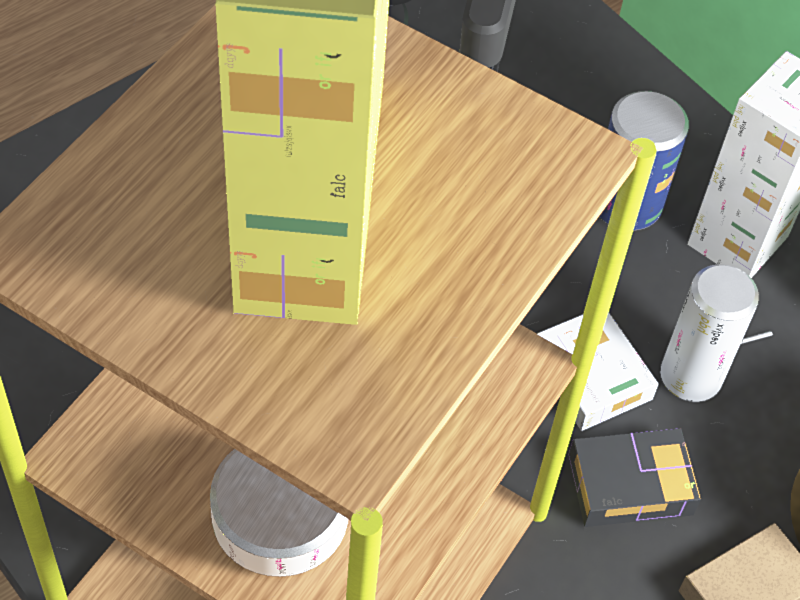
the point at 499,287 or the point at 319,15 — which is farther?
the point at 499,287

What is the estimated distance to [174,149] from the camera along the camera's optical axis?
2.803 ft

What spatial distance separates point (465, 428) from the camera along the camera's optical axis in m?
1.025

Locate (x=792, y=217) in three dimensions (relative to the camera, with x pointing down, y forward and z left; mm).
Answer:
(-73, 1383, -347)

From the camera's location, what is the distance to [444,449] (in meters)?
1.016

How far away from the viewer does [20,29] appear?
2.462 meters

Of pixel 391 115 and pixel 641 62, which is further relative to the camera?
pixel 641 62

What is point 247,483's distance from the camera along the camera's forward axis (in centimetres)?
95.5

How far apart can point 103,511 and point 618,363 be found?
1.640 ft

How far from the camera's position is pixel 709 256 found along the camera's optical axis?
1403 millimetres

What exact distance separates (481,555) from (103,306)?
515 mm

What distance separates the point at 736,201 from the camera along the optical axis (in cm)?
133.0

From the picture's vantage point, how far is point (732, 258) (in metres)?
1.383

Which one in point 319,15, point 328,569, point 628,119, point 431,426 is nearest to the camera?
point 319,15

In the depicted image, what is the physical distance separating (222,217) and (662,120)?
1.984 ft

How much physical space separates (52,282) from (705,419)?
0.680 meters

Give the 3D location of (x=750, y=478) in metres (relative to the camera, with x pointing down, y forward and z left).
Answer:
(0.146, 1.284, -0.288)
